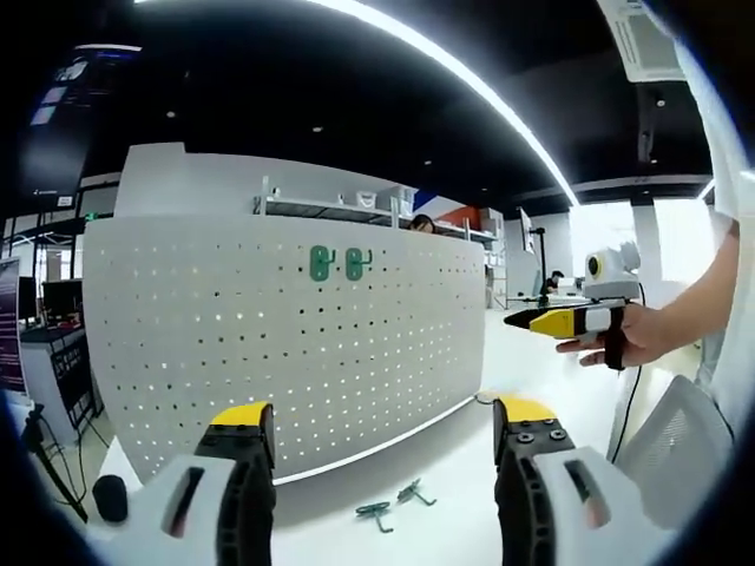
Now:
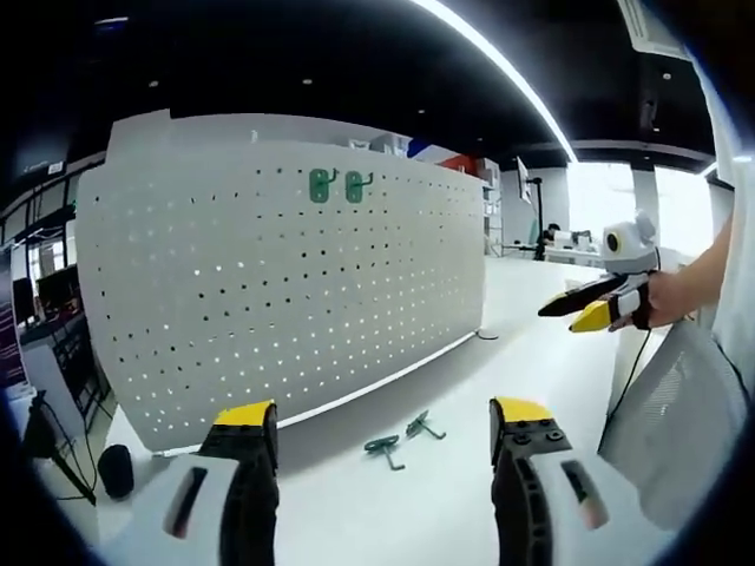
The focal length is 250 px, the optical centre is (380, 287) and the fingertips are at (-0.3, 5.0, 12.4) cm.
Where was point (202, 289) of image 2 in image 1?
[201, 335]
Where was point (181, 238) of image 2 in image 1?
[184, 284]
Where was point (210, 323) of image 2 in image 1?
[207, 368]
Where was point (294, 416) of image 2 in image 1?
[289, 476]
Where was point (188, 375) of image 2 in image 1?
[182, 414]
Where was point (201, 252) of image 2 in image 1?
[203, 299]
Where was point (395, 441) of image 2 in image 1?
[386, 506]
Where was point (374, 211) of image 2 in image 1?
[374, 286]
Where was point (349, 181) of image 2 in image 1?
[349, 258]
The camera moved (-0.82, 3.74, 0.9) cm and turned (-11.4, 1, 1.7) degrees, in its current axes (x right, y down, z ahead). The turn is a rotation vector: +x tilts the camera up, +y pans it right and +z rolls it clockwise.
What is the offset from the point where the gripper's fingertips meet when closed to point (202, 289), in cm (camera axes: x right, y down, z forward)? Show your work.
Match in image 1: (201, 335)
Lens distortion: too large to triangulate
Depth ≈ 21.8 cm
Right of the camera ≈ -19.1 cm
Down from the camera ≈ 0.2 cm
Offset = (right, down, depth) - fingertips = (-19.1, 0.2, 21.8) - (-0.3, 5.0, 12.4) = (-18.8, -4.8, 9.4) cm
Would the fingertips close on that exact spot? no
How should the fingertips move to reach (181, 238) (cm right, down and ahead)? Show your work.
Match in image 1: (184, 284)
Lens distortion: too large to triangulate
Depth ≈ 19.5 cm
Right of the camera ≈ -20.8 cm
Down from the camera ≈ -5.1 cm
Offset = (right, down, depth) - fingertips = (-20.8, -5.1, 19.5) - (-0.3, 5.0, 12.4) = (-20.5, -10.1, 7.1) cm
Would the fingertips close on that exact spot? no
